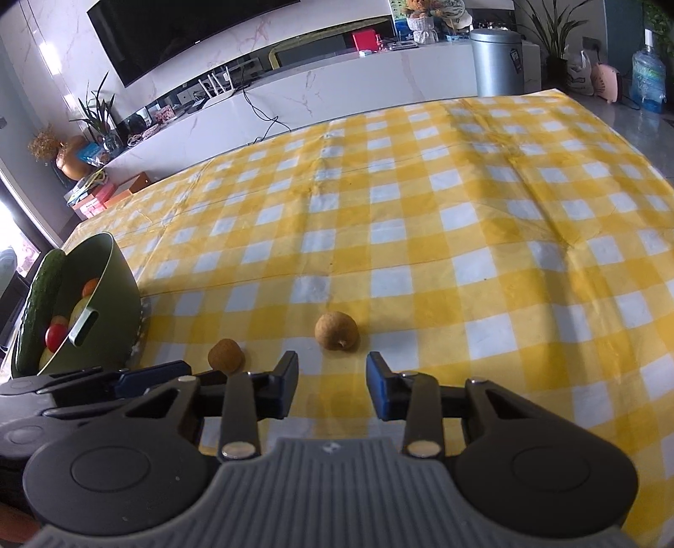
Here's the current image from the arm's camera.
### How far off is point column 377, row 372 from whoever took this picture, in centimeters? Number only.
11.1

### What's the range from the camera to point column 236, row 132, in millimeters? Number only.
1558

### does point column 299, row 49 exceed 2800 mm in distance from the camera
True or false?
false

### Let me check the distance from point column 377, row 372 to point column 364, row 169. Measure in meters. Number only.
0.277

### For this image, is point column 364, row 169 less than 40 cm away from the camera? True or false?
true

